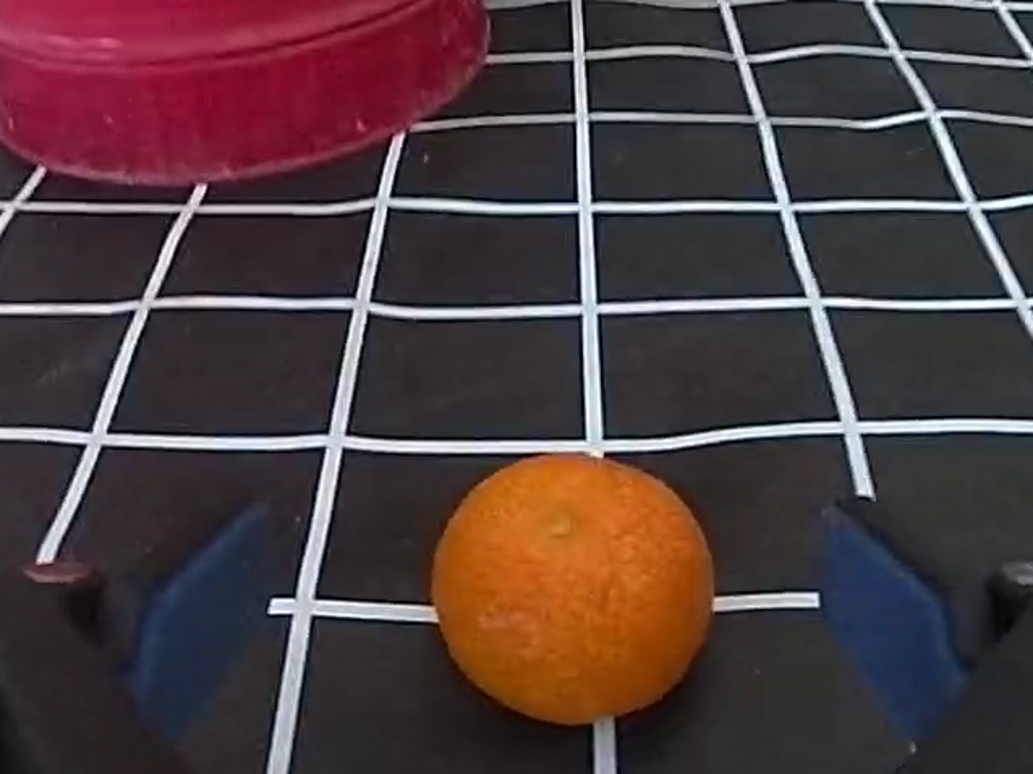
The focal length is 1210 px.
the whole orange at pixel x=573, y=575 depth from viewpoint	15.0 centimeters.
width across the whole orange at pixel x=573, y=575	3.8 centimeters.
